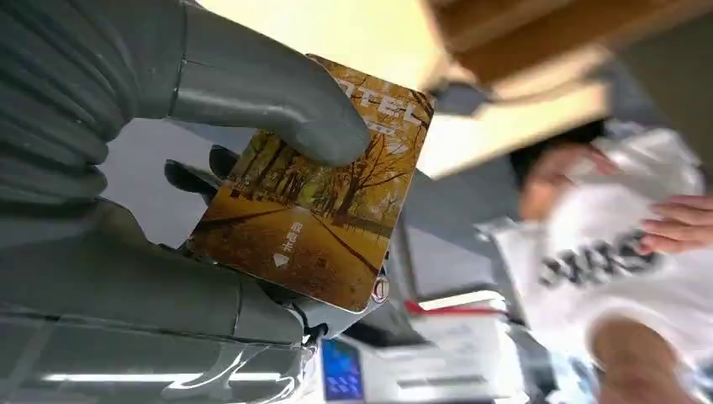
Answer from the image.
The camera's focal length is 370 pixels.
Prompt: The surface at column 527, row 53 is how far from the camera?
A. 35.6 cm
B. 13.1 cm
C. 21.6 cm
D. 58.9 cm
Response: C

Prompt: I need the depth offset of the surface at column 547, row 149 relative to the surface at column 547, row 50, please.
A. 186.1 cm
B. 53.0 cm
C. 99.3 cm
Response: B

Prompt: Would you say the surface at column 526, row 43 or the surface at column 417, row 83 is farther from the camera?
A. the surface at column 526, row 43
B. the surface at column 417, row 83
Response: B

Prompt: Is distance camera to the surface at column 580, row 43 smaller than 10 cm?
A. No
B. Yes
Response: A

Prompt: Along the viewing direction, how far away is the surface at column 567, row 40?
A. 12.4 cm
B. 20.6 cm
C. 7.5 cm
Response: B

